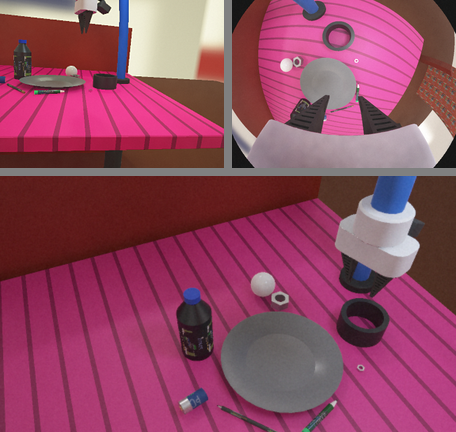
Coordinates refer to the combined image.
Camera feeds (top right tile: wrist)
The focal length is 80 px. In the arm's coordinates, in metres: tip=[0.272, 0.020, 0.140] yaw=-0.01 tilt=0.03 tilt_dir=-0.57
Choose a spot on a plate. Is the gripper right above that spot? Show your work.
Plate: pixel (328, 82)
Spot straight below the gripper: (343, 66)
Gap right in the picture ≈ -0.058 m
Gap up in the picture ≈ -0.071 m
Picture right, in the arm's axes = (cos(yaw), sin(yaw)) = (cos(-0.01), sin(-0.01)) = (1.000, -0.010)
Picture up, in the arm's axes = (-sin(yaw), cos(yaw)) = (0.010, 1.000)
Move = gap right * picture right + gap up * picture up = -0.058 * (1.000, -0.010) + (-0.071) * (0.010, 1.000) = (-0.059, -0.070) m
New position = tip + move = (0.272, 0.020) + (-0.059, -0.070) = (0.213, -0.050) m
Distance to move = sqrt((-0.059)^2 + (-0.070)^2) = 0.092 m
Lined up (within 0.02 m)? 0.092 >= 0.02, so no
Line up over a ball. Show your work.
Ball: pixel (286, 64)
Spot straight below the gripper: (343, 66)
Gap right in the picture ≈ -0.214 m
Gap up in the picture ≈ 0.020 m
Picture right, in the arm's axes = (cos(yaw), sin(yaw)) = (cos(-0.01), sin(-0.01)) = (1.000, -0.010)
Picture up, in the arm's axes = (-sin(yaw), cos(yaw)) = (0.010, 1.000)
Move = gap right * picture right + gap up * picture up = -0.214 * (1.000, -0.010) + 0.020 * (0.010, 1.000) = (-0.214, 0.022) m
New position = tip + move = (0.272, 0.020) + (-0.214, 0.022) = (0.058, 0.042) m
Distance to move = sqrt((-0.214)^2 + 0.022^2) = 0.215 m
Lined up before the move (within 0.02 m)? 0.215 >= 0.02, so no
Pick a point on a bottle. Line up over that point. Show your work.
Bottle: pixel (300, 107)
Spot straight below the gripper: (343, 66)
Gap right in the picture ≈ -0.187 m
Gap up in the picture ≈ -0.166 m
Picture right, in the arm's axes = (cos(yaw), sin(yaw)) = (cos(-0.01), sin(-0.01)) = (1.000, -0.010)
Picture up, in the arm's axes = (-sin(yaw), cos(yaw)) = (0.010, 1.000)
Move = gap right * picture right + gap up * picture up = -0.187 * (1.000, -0.010) + (-0.166) * (0.010, 1.000) = (-0.189, -0.164) m
New position = tip + move = (0.272, 0.020) + (-0.189, -0.164) = (0.083, -0.144) m
Distance to move = sqrt((-0.189)^2 + (-0.164)^2) = 0.250 m
Lined up before the move (within 0.02 m)? 0.250 >= 0.02, so no
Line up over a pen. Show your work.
Pen: pixel (342, 109)
Spot straight below the gripper: (343, 66)
Gap right in the picture ≈ -0.001 m
Gap up in the picture ≈ -0.215 m
Picture right, in the arm's axes = (cos(yaw), sin(yaw)) = (cos(-0.01), sin(-0.01)) = (1.000, -0.010)
Picture up, in the arm's axes = (-sin(yaw), cos(yaw)) = (0.010, 1.000)
Move = gap right * picture right + gap up * picture up = -0.001 * (1.000, -0.010) + (-0.215) * (0.010, 1.000) = (-0.003, -0.215) m
New position = tip + move = (0.272, 0.020) + (-0.003, -0.215) = (0.269, -0.195) m
Distance to move = sqrt((-0.003)^2 + (-0.215)^2) = 0.215 m
Lined up before the move (within 0.02 m)? 0.215 >= 0.02, so no
